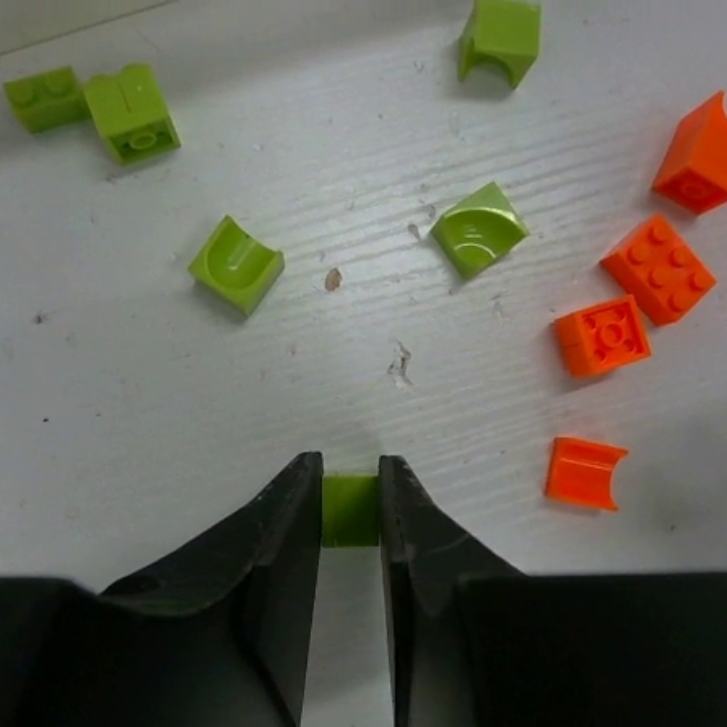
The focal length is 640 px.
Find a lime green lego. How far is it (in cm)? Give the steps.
Location: (126, 101)
Edges: (97, 126), (165, 101)
Size in the image = sqrt((165 - 97)^2 + (126 - 101)^2) = 72 px
Actual size ≈ 1.6 cm
Depth = focal length * actual size / size in the image = 640 * 1.6 / 72 = 14.2 cm
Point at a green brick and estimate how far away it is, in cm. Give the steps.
Location: (235, 264)
Edges: (206, 244), (269, 288)
Size in the image = sqrt((269 - 206)^2 + (288 - 244)^2) = 77 px
Actual size ≈ 1.7 cm
Depth = focal length * actual size / size in the image = 640 * 1.7 / 77 = 14.1 cm
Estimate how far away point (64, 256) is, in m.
0.151
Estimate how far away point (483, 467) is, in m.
0.162
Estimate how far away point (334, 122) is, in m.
0.160
